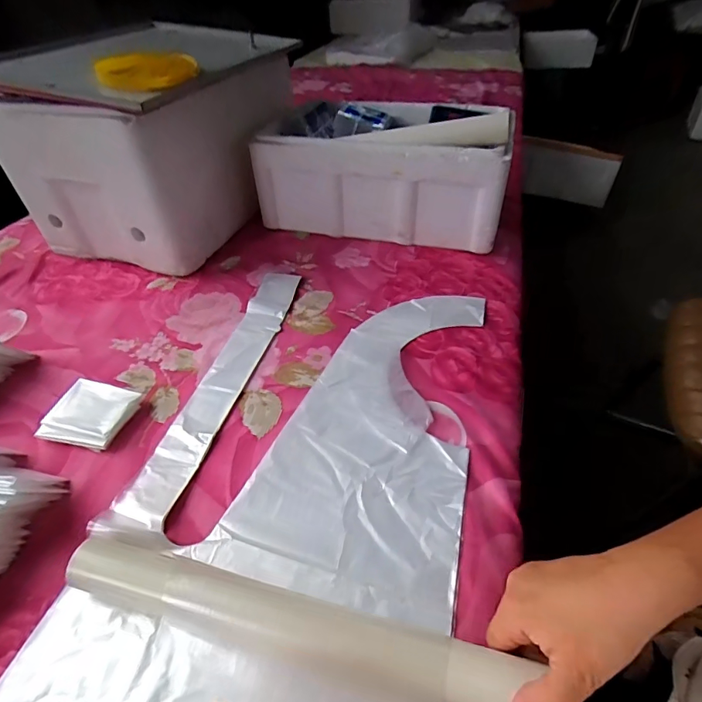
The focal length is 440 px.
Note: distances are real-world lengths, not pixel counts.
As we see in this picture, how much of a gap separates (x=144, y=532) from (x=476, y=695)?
0.280 metres

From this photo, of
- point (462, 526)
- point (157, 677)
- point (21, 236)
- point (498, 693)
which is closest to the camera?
point (498, 693)

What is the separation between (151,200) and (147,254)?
9.8 centimetres

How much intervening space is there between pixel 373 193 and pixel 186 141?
0.279 meters

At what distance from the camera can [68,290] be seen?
0.659m

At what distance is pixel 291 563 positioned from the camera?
367 millimetres

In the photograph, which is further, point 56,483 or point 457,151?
point 457,151

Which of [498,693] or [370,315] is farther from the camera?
[370,315]

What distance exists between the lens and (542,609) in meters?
0.281

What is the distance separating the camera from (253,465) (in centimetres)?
44.2

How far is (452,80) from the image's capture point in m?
1.738

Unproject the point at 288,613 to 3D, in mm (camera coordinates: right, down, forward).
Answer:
(-45, 189, 317)

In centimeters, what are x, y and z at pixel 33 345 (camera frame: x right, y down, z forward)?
(-41.8, -0.7, 58.1)

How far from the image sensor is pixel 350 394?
0.495 metres

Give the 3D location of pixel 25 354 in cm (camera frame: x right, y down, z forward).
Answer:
(-40.2, 0.4, 54.4)

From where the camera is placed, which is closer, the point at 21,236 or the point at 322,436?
the point at 322,436

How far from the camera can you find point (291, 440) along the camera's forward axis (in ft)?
1.508

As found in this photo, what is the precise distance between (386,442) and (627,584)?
0.230 meters

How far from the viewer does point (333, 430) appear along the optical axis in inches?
18.32

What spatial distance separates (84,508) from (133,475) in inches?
1.88

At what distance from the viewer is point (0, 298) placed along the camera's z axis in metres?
0.653

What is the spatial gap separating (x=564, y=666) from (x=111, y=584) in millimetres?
320

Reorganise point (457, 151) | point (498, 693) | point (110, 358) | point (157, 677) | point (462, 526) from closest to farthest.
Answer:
point (498, 693) → point (157, 677) → point (462, 526) → point (110, 358) → point (457, 151)
